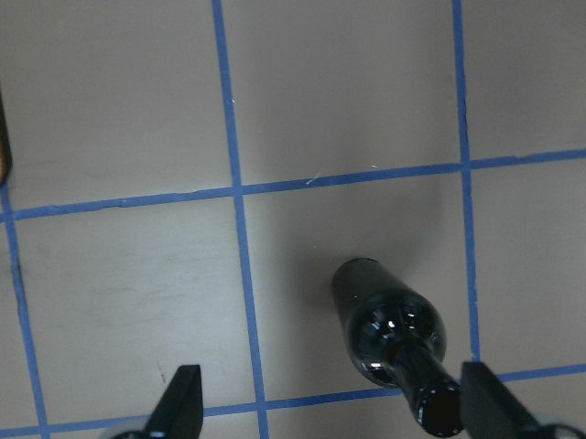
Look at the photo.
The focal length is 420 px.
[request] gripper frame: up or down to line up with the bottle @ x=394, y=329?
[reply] The gripper should go down.
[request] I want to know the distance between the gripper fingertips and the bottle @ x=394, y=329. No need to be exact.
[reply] Looks like 14 centimetres.
